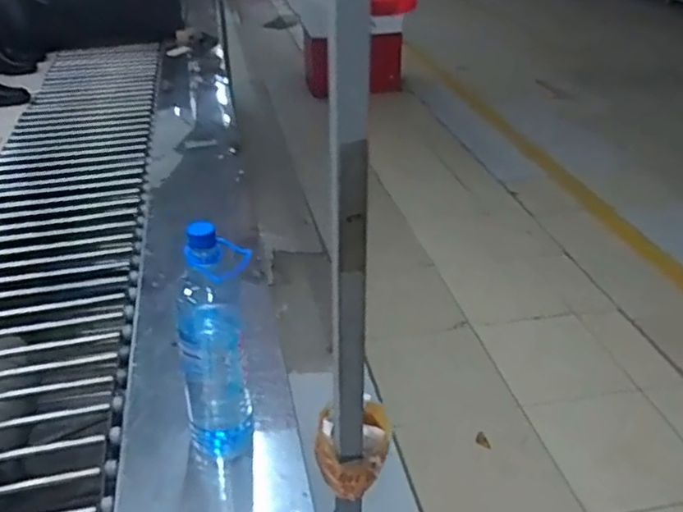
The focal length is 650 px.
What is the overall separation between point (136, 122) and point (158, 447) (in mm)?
1406

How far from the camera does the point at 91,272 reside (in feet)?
4.309

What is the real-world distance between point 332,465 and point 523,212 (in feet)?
6.683

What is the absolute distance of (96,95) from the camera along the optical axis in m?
2.213

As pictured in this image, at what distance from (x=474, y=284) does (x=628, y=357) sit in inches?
22.59

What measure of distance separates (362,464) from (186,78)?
194.6 centimetres

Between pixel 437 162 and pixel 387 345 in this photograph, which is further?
pixel 437 162

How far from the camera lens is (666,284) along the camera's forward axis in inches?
86.68

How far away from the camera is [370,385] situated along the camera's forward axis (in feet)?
5.465

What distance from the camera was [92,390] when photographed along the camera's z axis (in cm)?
104.3

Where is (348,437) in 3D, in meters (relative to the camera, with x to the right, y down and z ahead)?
(0.008, 0.213, 0.762)

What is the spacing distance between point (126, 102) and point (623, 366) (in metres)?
1.813

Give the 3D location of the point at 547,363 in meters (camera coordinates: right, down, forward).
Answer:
(0.639, 0.333, 2.024)

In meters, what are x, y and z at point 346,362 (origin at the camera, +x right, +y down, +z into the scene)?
(0.005, 0.115, 0.705)

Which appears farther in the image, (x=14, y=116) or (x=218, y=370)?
(x=14, y=116)

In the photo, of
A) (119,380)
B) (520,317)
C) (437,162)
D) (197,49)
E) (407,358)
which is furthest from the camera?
(437,162)

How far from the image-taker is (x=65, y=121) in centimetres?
198.1

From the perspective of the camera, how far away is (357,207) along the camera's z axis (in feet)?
1.997

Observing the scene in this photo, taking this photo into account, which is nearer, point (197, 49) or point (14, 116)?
point (14, 116)

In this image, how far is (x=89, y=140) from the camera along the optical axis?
6.272 ft

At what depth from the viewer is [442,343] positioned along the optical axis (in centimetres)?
209.7

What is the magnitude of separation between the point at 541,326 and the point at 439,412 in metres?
0.541

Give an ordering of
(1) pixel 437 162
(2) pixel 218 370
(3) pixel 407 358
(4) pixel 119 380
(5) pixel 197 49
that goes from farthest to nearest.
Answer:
(1) pixel 437 162, (5) pixel 197 49, (3) pixel 407 358, (4) pixel 119 380, (2) pixel 218 370
